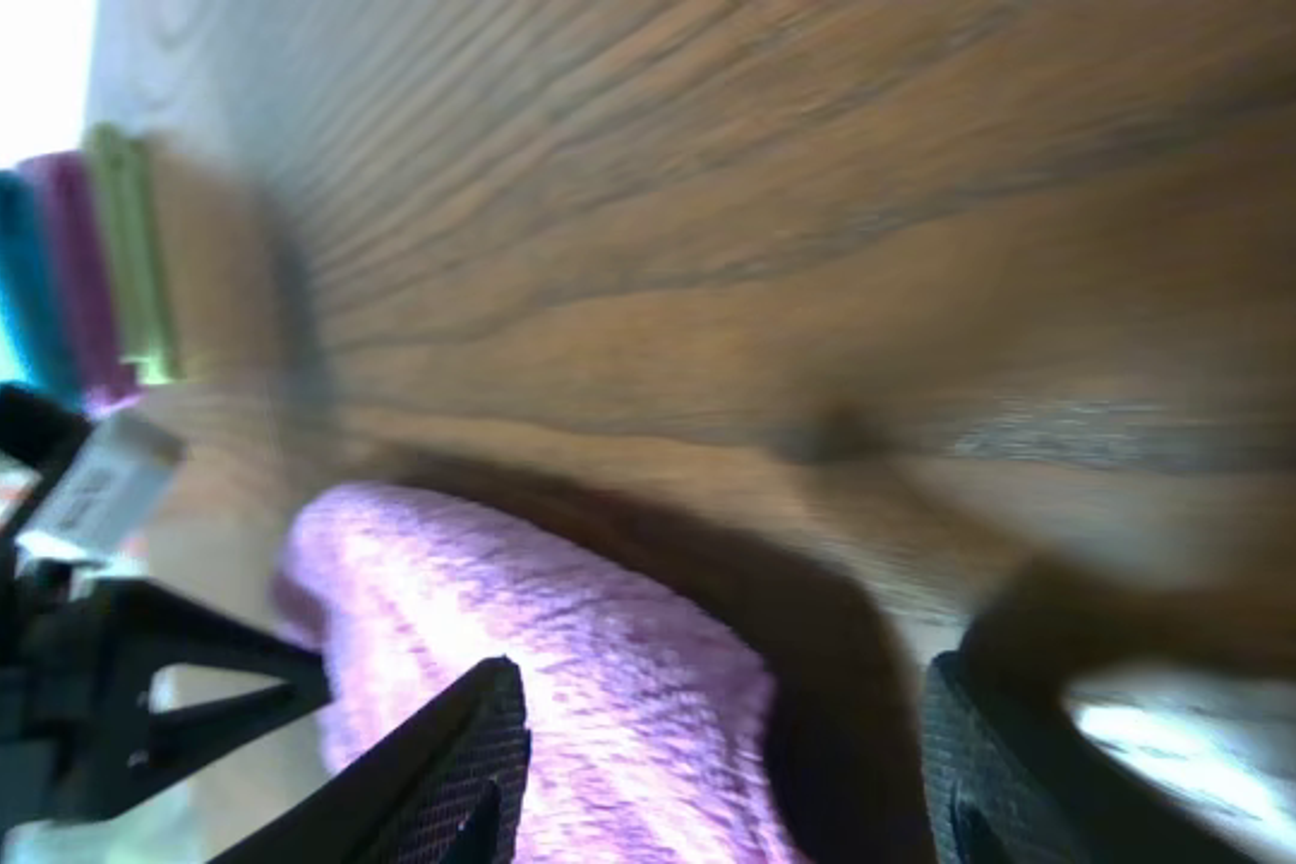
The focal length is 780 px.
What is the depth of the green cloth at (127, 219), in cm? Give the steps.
Physical size ~ 15.7 cm
Edge pixels: (109, 125), (159, 382)
Size in pixels = sqrt((159 - 109)**2 + (382 - 125)**2) = 262 px
Distance = focal length * physical size / size in pixels = 780 * 15.7 / 262 = 46.7 cm
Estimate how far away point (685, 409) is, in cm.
12.5
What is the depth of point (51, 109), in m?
0.761
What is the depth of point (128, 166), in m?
0.464
